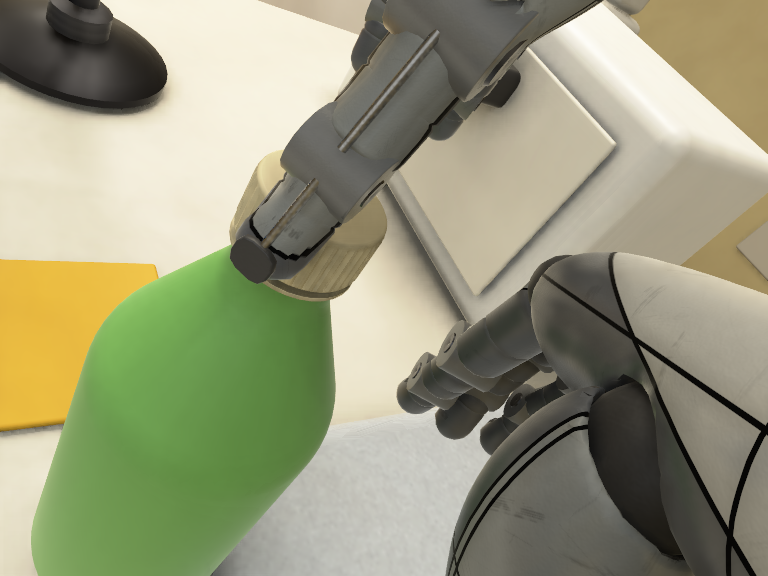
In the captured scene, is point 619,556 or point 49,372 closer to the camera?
point 619,556

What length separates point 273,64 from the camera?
798 mm

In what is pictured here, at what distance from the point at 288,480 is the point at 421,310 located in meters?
0.418

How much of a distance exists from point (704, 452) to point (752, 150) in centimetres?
59.2

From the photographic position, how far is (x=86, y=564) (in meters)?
0.215

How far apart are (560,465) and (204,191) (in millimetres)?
527

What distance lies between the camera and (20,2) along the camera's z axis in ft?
1.846

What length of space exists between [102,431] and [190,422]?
0.097 feet

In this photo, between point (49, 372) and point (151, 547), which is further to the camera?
point (49, 372)

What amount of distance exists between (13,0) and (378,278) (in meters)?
0.445

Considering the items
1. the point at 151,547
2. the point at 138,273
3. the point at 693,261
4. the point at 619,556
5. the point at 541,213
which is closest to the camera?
the point at 619,556

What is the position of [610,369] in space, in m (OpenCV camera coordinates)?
(0.035, 0.013, 0.090)

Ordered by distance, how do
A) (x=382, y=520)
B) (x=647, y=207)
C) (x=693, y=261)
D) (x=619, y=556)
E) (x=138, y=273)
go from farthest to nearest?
(x=693, y=261) → (x=647, y=207) → (x=138, y=273) → (x=382, y=520) → (x=619, y=556)

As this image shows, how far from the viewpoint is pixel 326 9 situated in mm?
1582

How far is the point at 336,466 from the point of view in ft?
1.194

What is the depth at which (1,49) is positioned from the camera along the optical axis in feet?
1.696

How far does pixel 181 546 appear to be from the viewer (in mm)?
199

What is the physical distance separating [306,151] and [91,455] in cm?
12.8

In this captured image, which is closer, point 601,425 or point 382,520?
point 601,425

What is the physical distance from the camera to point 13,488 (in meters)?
0.318

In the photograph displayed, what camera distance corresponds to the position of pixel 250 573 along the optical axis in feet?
0.974

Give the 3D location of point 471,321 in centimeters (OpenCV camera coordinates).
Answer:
(9.2, 3.5, 60.9)

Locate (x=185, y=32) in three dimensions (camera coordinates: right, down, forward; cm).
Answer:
(-25.1, -32.3, 73.6)
